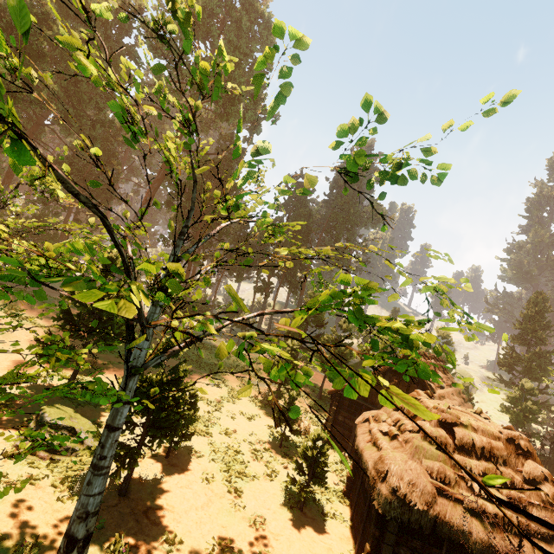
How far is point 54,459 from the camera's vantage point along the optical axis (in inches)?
436

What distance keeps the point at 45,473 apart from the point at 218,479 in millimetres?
6877

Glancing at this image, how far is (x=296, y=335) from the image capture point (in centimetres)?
3462

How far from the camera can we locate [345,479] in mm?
16266

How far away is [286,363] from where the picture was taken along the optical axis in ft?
13.6

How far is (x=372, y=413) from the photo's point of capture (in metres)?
14.6

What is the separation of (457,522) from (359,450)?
4298mm

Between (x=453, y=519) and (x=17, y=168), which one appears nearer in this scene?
(x=17, y=168)

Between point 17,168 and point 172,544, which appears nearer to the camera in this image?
point 17,168

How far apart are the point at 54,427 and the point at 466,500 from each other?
15.6 metres

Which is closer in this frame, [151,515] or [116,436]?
[116,436]

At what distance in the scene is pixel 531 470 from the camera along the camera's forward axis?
9.47 metres

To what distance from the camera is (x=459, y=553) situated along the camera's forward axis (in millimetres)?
8812

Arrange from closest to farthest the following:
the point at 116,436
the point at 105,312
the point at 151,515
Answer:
the point at 116,436, the point at 151,515, the point at 105,312

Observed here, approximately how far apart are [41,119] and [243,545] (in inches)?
1695

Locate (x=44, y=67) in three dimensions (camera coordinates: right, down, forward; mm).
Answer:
(-23035, -20719, 27453)

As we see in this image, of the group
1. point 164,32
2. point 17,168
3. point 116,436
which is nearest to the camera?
point 17,168

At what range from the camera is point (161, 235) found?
3581 centimetres

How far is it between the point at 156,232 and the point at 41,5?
43396mm

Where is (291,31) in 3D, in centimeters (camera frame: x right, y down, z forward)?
(16, -269, 304)

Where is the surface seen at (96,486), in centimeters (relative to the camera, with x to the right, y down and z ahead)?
(-377, 439, 579)

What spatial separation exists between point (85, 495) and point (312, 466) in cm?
999

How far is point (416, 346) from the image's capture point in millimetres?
5277
